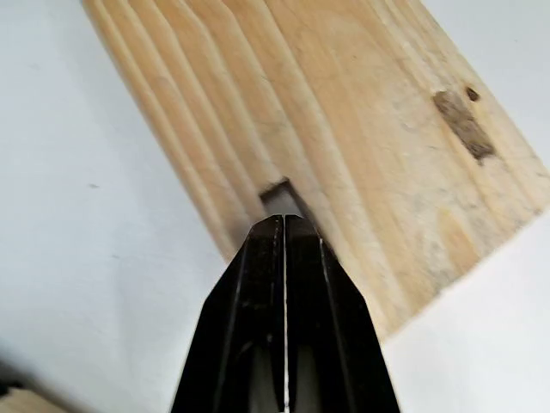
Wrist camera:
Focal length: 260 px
3D dist the surface at (158, 200) to the surface at (265, 157) (metres) ... 0.055
the surface at (265, 157) distance from lens (metres) ... 0.109
the surface at (137, 170) observed depth (metres) ... 0.123
the surface at (423, 300) depth estimate (metres) ... 0.110
the surface at (259, 157) camera depth (metres) ... 0.109
depth reading for the surface at (333, 99) (metres) ... 0.119
